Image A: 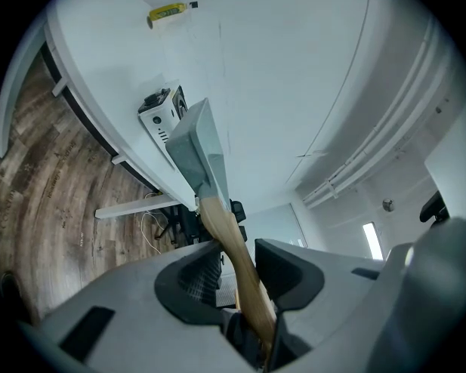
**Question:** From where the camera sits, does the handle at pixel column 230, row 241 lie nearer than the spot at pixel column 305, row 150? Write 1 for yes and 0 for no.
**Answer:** 1

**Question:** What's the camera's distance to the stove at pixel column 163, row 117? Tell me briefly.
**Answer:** Depth: 25 centimeters.

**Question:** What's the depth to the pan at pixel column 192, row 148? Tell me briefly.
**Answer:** The depth is 8 centimeters.

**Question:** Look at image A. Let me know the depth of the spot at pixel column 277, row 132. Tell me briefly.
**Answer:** Somewhere near 104 centimeters.

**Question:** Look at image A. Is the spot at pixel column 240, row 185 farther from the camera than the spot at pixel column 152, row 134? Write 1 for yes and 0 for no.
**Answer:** 1

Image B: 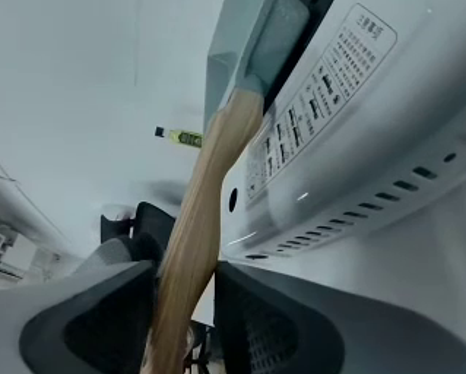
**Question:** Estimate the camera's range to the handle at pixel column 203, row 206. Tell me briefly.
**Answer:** Looks like 12 centimeters.

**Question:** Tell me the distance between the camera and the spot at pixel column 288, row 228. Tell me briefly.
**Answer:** Roughly 15 centimeters.

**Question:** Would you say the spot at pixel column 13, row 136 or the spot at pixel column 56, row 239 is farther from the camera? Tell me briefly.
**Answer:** The spot at pixel column 56, row 239 is further away.

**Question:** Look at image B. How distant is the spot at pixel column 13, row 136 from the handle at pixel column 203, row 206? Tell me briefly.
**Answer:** approx 135 centimeters

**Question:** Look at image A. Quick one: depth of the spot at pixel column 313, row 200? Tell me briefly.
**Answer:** 222 centimeters from the camera.

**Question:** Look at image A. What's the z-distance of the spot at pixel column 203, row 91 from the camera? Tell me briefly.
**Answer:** I'd say 59 centimeters.

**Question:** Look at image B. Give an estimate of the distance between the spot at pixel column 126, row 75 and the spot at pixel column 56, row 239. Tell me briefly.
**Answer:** Around 353 centimeters.

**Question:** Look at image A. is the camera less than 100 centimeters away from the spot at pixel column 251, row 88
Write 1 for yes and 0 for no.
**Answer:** 1

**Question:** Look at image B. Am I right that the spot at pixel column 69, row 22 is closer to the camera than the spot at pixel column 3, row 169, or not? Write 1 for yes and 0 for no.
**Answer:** 1

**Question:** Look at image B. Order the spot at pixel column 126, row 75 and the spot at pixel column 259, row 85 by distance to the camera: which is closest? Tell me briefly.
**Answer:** That would be the spot at pixel column 259, row 85.

